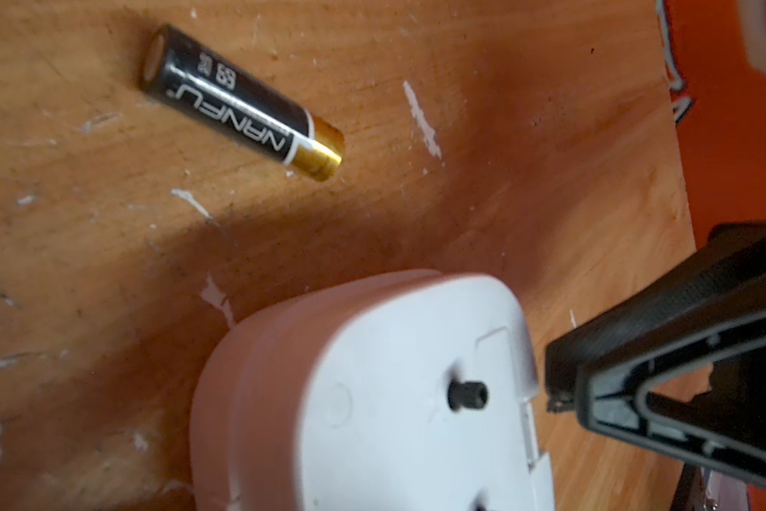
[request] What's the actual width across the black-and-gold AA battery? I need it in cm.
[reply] about 1.3 centimetres
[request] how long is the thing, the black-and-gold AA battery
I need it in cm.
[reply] about 4.9 centimetres
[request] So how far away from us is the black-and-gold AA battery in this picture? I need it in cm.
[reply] about 9.9 centimetres
